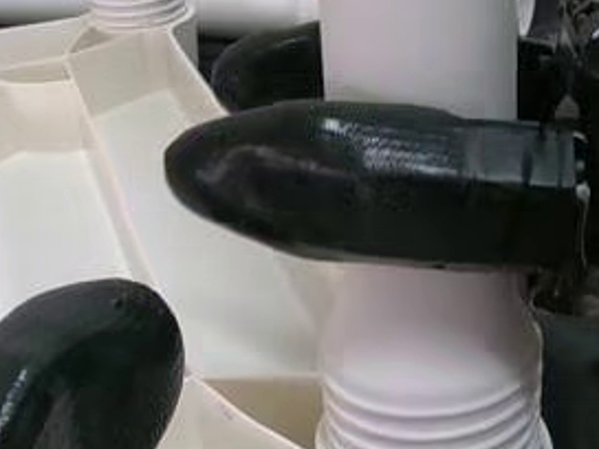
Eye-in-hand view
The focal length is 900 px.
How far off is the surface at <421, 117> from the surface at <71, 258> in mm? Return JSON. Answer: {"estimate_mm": 213}
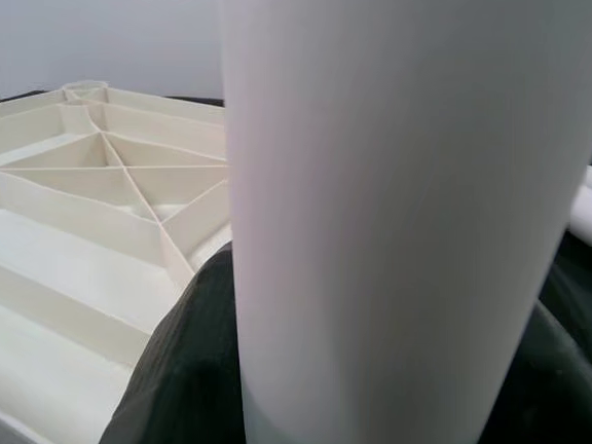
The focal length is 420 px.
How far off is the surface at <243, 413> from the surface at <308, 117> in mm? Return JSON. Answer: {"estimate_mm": 44}
